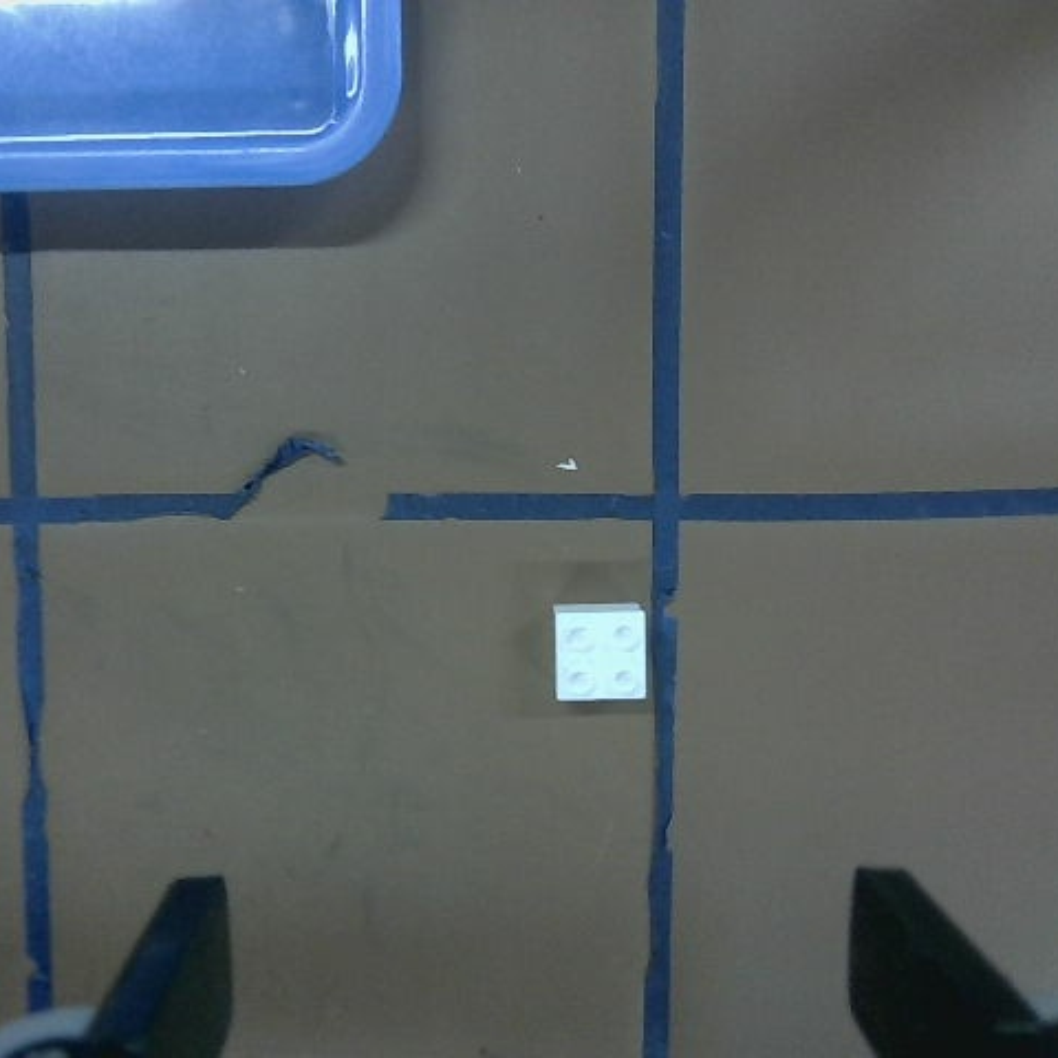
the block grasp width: 31 mm.
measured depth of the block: 362 mm.
